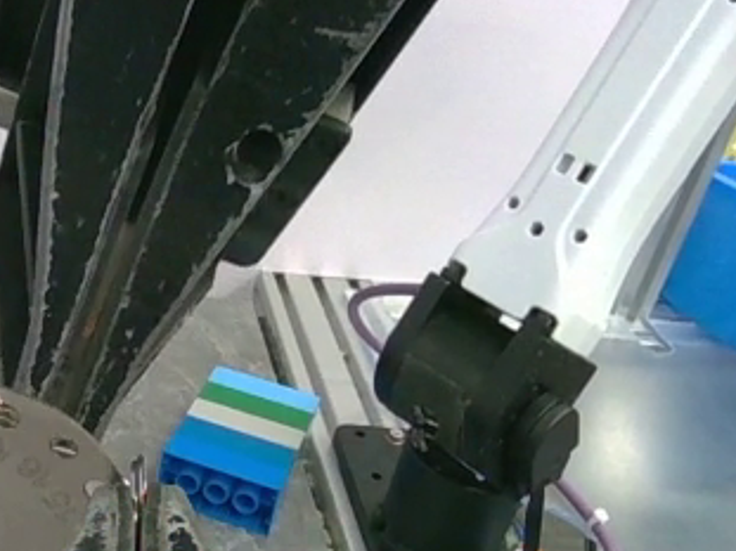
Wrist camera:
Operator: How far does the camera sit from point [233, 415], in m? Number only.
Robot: 0.557
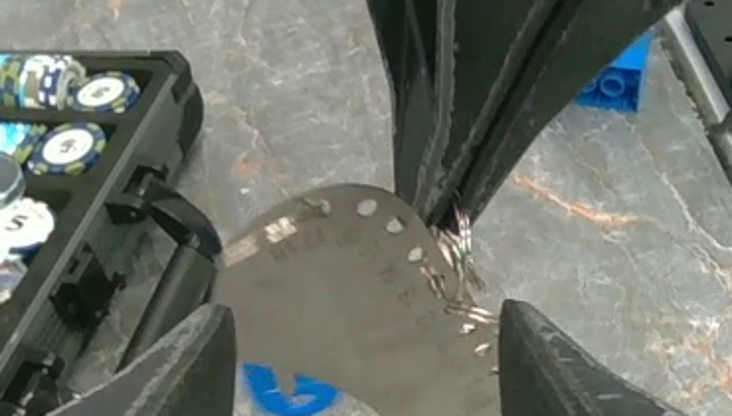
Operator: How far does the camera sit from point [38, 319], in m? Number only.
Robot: 0.379
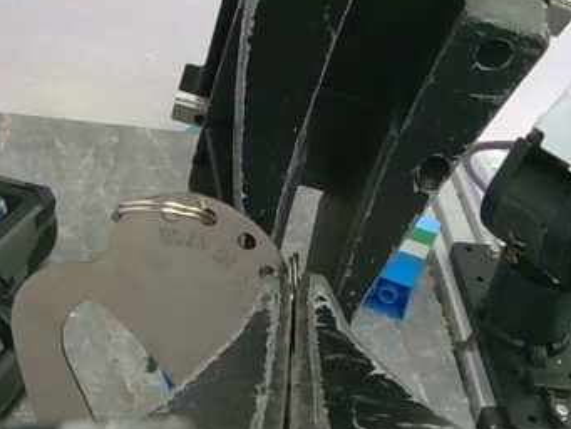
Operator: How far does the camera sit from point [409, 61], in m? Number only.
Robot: 0.174
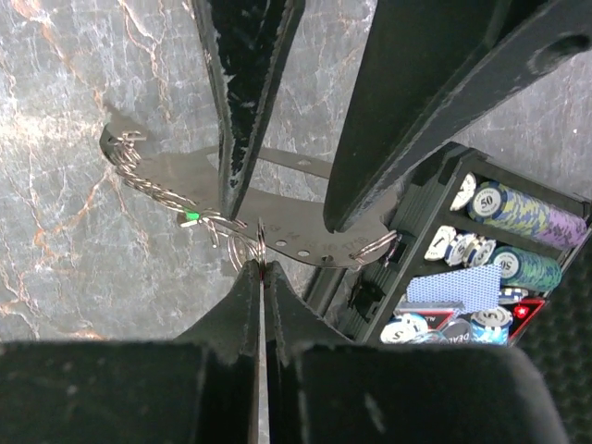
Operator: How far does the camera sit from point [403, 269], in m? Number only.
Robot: 0.369
